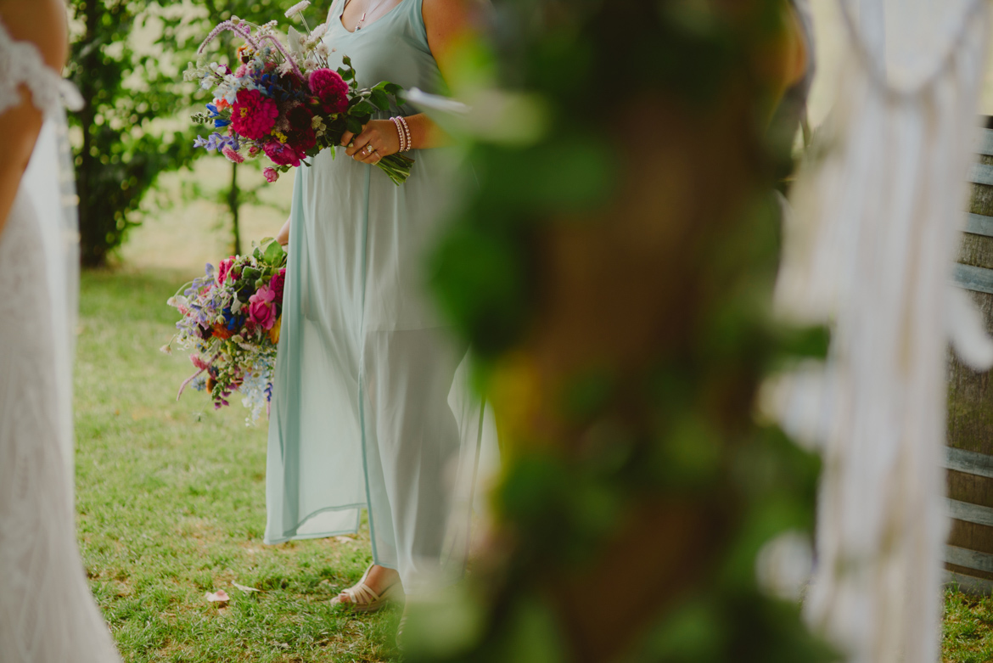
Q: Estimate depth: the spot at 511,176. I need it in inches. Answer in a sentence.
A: The depth of the spot at 511,176 is 53.1 in.
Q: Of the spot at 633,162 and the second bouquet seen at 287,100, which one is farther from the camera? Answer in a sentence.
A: Comparing how far the second bouquet seen at 287,100 and the spot at 633,162 are from the camera, the farther is the second bouquet seen at 287,100.
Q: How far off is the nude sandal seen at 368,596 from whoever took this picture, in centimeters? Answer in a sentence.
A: The z-distance from the camera to the nude sandal seen at 368,596 is 297.3 cm.
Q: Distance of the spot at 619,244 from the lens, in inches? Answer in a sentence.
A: The estimated depth of the spot at 619,244 from the camera is 53.6 in.
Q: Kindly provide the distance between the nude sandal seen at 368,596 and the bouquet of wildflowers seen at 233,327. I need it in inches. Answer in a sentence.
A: The straight-line distance between the nude sandal seen at 368,596 and the bouquet of wildflowers seen at 233,327 is 27.6 in.
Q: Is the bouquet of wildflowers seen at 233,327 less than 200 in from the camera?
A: Yes.
